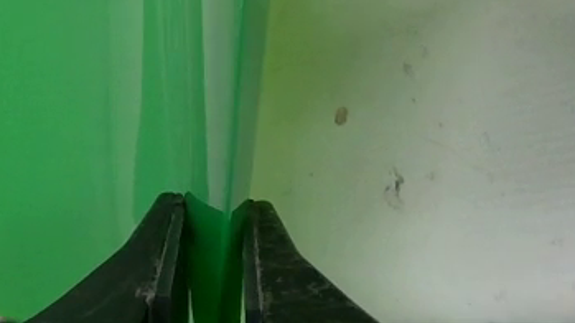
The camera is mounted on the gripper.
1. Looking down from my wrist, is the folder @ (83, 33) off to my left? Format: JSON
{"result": true}
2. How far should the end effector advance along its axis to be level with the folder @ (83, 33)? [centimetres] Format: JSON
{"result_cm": 10.7}
